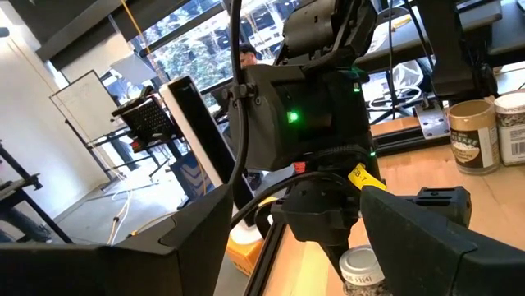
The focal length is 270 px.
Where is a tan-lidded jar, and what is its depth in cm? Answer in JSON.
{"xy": [471, 114], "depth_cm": 42.4}
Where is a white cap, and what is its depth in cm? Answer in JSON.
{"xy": [362, 272], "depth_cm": 25.4}
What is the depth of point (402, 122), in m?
0.669
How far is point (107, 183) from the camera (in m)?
4.470
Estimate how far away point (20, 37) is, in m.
3.705
